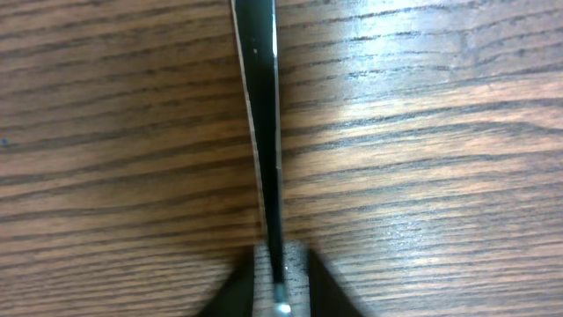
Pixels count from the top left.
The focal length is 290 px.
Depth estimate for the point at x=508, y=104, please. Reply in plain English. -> About 7.8 cm from the camera.
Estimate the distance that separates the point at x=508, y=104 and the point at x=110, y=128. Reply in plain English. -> 11.2 cm
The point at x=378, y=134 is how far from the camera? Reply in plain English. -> 8.1 cm, roughly.
